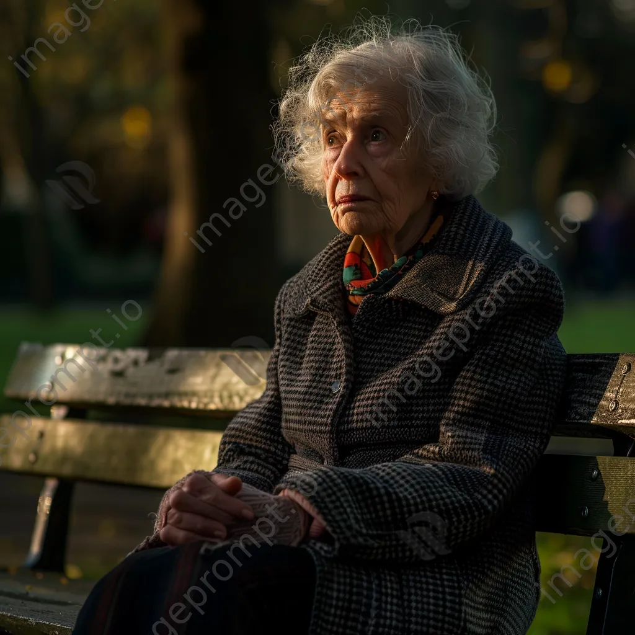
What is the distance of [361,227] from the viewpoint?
6.17 metres

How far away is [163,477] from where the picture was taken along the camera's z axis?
26.1 ft

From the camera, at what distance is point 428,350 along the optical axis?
574 cm

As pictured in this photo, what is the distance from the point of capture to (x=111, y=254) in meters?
75.0

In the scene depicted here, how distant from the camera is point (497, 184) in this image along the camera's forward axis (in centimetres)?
2333

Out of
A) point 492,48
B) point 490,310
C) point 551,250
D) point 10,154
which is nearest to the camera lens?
point 490,310

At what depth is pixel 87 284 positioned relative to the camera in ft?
236

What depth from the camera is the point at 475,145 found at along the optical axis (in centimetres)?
629

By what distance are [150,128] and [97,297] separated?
28772 mm

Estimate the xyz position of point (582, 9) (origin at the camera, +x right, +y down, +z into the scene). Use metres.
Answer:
(4.22, -4.90, 37.94)

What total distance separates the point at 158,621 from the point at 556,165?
167 ft

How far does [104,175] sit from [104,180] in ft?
1.88

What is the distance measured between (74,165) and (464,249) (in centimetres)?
5887

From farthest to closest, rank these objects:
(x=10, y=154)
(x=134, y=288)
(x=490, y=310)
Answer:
1. (x=134, y=288)
2. (x=10, y=154)
3. (x=490, y=310)

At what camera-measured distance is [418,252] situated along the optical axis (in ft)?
20.6

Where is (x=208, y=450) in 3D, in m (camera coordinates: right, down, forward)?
(-0.35, 0.43, 7.65)

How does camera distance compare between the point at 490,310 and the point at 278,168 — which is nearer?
the point at 490,310

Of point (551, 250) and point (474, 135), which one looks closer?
point (474, 135)

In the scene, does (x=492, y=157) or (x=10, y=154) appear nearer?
(x=492, y=157)

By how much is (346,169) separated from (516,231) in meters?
19.3

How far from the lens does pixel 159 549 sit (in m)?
5.15

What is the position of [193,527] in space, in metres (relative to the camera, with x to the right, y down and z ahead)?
(-0.28, 0.47, 5.28)

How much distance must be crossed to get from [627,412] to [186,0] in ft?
46.7
